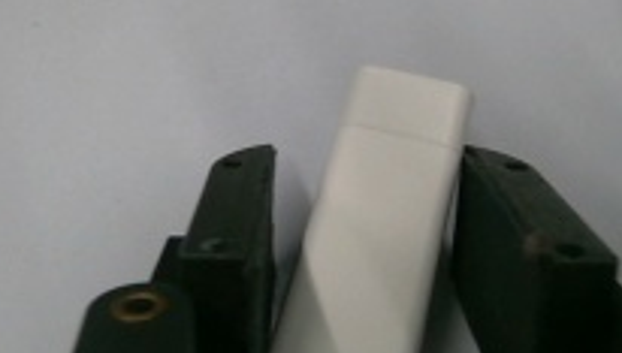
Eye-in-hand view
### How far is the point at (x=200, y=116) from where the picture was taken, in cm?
Looks like 12.4 cm.

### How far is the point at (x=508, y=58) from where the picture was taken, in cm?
Looks like 12.8 cm.

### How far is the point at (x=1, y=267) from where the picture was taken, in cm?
Looks like 11.3 cm.

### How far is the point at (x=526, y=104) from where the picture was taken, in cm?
Looks like 12.4 cm.

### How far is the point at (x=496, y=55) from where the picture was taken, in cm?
Looks like 12.8 cm.

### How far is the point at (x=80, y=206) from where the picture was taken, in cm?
Looks like 11.8 cm.

